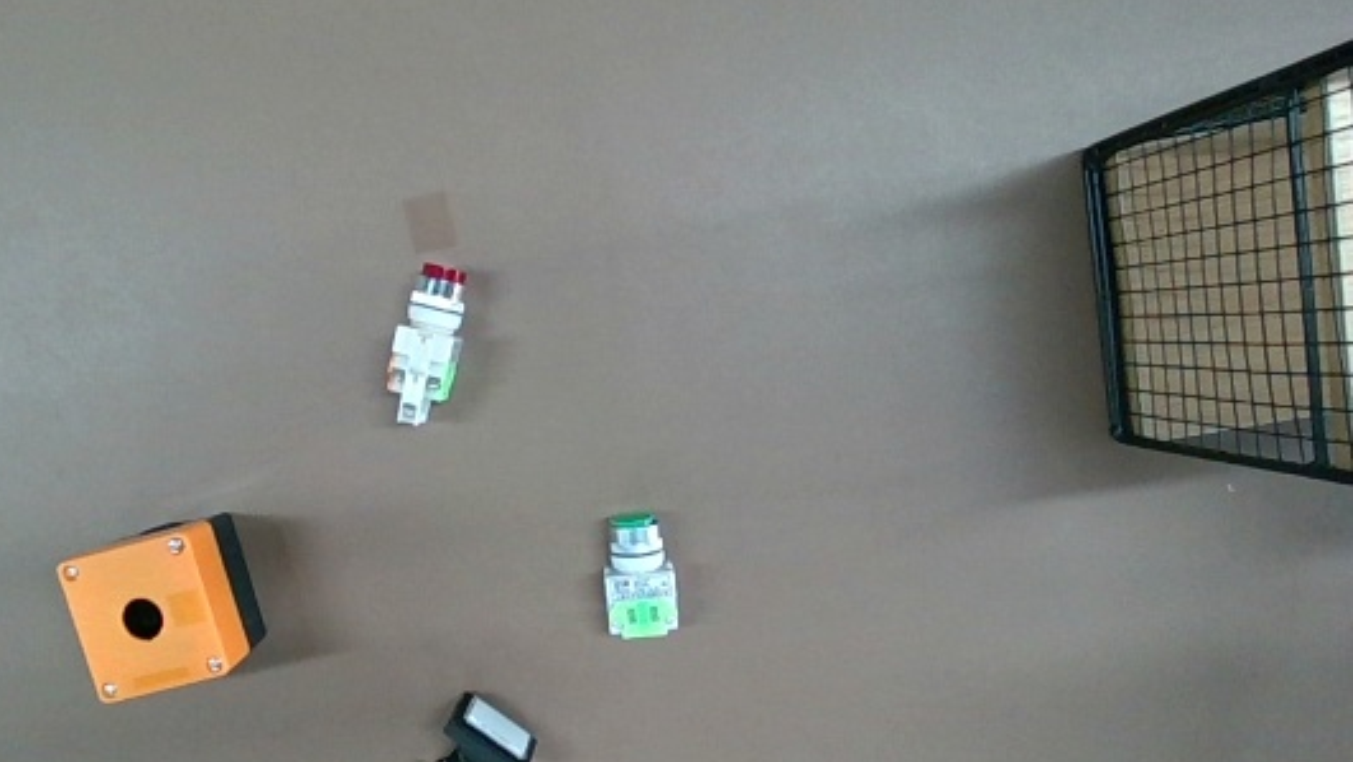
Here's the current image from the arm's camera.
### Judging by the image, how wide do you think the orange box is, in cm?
8.9

